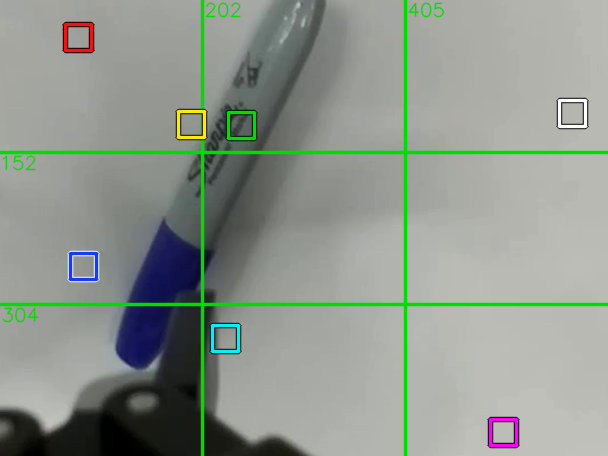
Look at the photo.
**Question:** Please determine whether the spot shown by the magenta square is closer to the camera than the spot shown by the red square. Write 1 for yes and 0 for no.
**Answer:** 0

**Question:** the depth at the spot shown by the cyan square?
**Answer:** roughly 30.3 cm

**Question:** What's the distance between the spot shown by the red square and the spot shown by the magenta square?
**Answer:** roughly 21.6 cm

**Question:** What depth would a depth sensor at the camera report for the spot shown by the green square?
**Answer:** roughly 26.3 cm

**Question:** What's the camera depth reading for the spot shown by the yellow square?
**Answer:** roughly 27.3 cm

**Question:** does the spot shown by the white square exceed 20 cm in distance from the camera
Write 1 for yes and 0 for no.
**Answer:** 1

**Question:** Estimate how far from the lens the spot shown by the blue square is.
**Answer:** roughly 28.8 cm

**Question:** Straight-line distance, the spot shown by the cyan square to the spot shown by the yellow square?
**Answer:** roughly 8.1 cm

